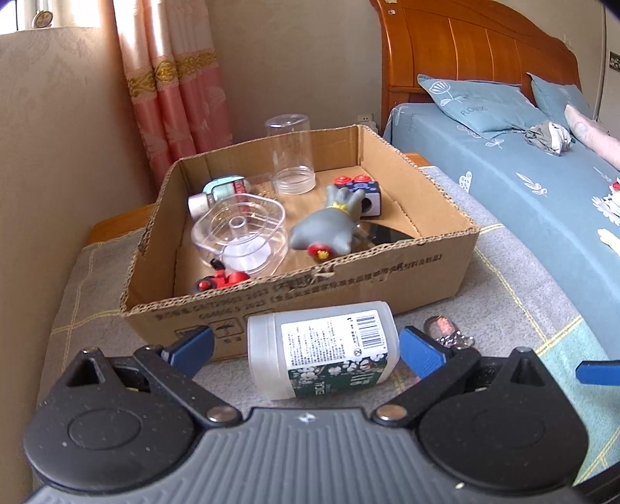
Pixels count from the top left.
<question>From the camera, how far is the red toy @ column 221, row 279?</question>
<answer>217 millimetres.</answer>
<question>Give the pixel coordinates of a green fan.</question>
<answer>I don't see a green fan.</answer>
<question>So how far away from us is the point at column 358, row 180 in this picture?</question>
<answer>294 millimetres.</answer>
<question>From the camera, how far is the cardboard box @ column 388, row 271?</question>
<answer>179 millimetres.</answer>
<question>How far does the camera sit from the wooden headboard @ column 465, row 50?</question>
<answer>937 millimetres.</answer>
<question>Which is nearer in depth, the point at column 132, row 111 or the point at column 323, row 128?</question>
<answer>The point at column 132, row 111.</answer>
